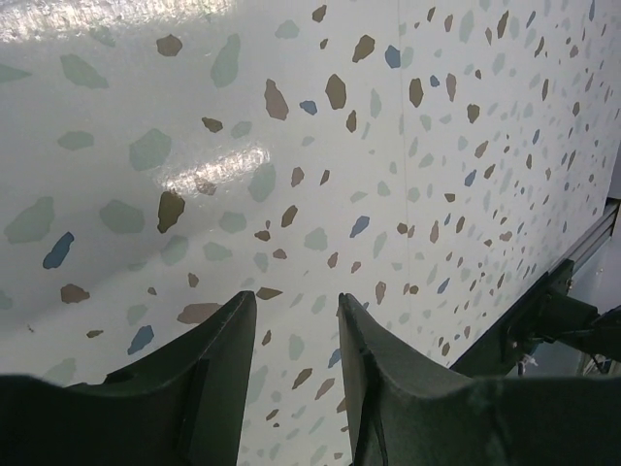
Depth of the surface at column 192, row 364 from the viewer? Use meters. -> 0.078 m.
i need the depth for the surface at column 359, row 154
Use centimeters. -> 23.7 cm.
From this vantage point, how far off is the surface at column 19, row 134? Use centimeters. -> 13.0 cm.
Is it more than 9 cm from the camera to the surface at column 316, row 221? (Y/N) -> Y.
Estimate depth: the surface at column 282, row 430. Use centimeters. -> 27.2 cm.
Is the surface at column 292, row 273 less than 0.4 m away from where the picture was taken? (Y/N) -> Y.
